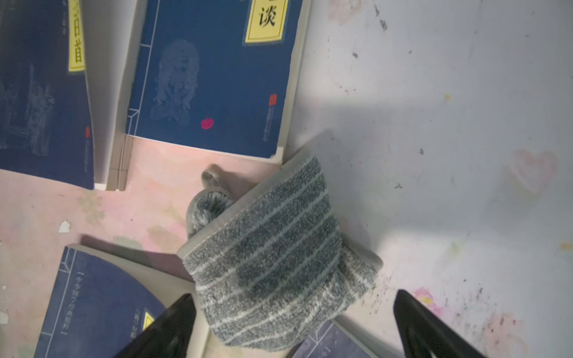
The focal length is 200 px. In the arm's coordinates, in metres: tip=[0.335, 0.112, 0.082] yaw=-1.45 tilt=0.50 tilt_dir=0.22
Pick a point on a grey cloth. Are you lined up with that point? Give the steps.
Grey cloth: pixel (266, 248)
Where the gripper would land: (289, 274)
Error right in the picture ≈ -0.013 m
Error up in the picture ≈ 0.015 m
Picture right, in the arm's axes = (cos(yaw), sin(yaw)) = (cos(-1.45), sin(-1.45)) = (0.121, -0.993)
Picture up, in the arm's axes = (-sin(yaw), cos(yaw)) = (0.993, 0.121)
Move = error right × picture right + error up × picture up = -0.013 × (0.121, -0.993) + 0.015 × (0.993, 0.121) = (0.013, 0.015) m
Target = tip + move = (0.335, 0.112) + (0.013, 0.015) = (0.348, 0.127) m
Distance to move = √(0.013² + 0.015²) = 0.01985 m
Lined up (within 0.02 m)? 0.01985 < 0.02, so yes
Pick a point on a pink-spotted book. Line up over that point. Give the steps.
Pink-spotted book: pixel (217, 78)
Where the gripper would land: (289, 274)
Error right in the picture ≈ -0.058 m
Error up in the picture ≈ 0.128 m
Picture right, in the arm's axes = (cos(yaw), sin(yaw)) = (cos(-1.45), sin(-1.45)) = (0.121, -0.993)
Picture up, in the arm's axes = (-sin(yaw), cos(yaw)) = (0.993, 0.121)
Move = error right × picture right + error up × picture up = -0.058 × (0.121, -0.993) + 0.128 × (0.993, 0.121) = (0.120, 0.073) m
Target = tip + move = (0.335, 0.112) + (0.120, 0.073) = (0.455, 0.185) m
Distance to move = √(0.120² + 0.073²) = 0.140 m
Lined up already (within 0.02 m)? 0.140 ≥ 0.02, so no
